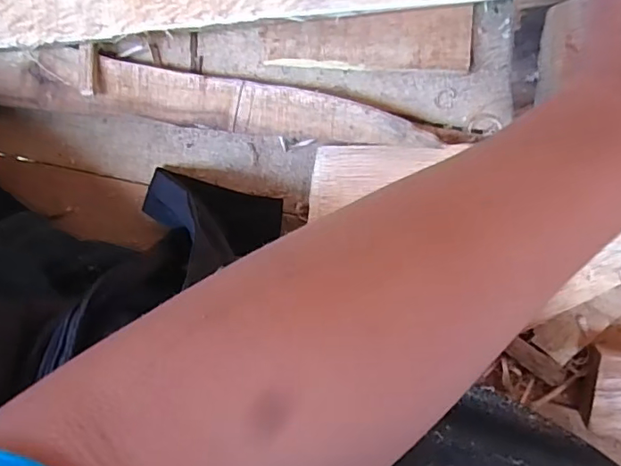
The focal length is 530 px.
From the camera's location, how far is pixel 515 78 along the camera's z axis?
310mm

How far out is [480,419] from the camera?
21.2cm

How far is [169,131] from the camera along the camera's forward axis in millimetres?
349

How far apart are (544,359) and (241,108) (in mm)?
237

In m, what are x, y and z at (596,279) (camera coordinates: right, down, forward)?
(0.163, 0.027, 0.302)

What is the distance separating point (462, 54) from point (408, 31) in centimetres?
3.5

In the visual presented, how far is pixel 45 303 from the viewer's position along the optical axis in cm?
24.8

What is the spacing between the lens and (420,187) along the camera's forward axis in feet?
0.536

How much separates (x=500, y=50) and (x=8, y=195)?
0.321m

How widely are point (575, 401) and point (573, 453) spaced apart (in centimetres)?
14.5

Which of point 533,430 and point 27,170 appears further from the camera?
point 27,170

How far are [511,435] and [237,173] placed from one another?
0.729 feet

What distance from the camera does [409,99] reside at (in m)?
0.326

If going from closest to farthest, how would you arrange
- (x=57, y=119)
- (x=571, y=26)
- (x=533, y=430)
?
(x=533, y=430) < (x=571, y=26) < (x=57, y=119)

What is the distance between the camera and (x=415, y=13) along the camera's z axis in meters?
0.316

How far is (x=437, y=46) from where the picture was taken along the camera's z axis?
0.312 meters

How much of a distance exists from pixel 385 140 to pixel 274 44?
0.090 meters

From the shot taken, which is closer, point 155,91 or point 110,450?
point 110,450

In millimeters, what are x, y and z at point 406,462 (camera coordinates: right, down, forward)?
(35, 84, 193)

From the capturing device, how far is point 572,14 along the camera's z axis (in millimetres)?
264

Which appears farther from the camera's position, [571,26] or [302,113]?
[302,113]

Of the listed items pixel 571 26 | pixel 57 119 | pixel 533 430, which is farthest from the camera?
pixel 57 119

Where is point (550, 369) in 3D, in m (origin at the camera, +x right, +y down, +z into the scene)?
(0.145, 0.082, 0.320)
